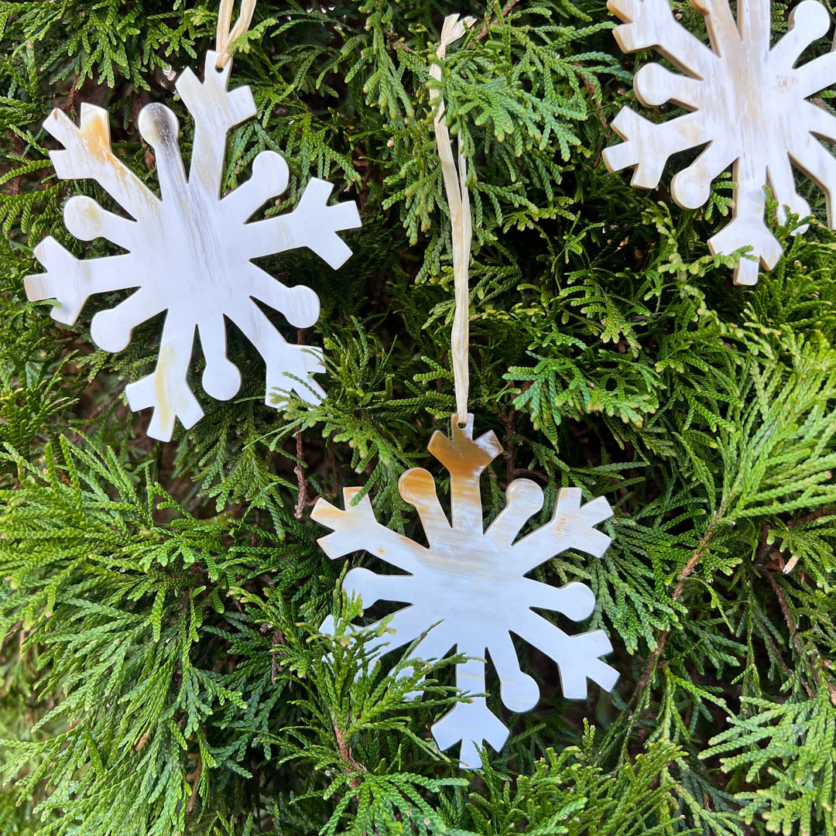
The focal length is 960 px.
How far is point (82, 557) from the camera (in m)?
0.23
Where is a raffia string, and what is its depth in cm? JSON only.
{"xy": [457, 221], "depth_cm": 23.3}
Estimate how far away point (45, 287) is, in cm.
24.4
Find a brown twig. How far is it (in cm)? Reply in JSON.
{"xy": [675, 598], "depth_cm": 24.8}
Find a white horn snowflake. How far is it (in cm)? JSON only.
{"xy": [190, 249], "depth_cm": 24.6}
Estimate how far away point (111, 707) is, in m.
0.24
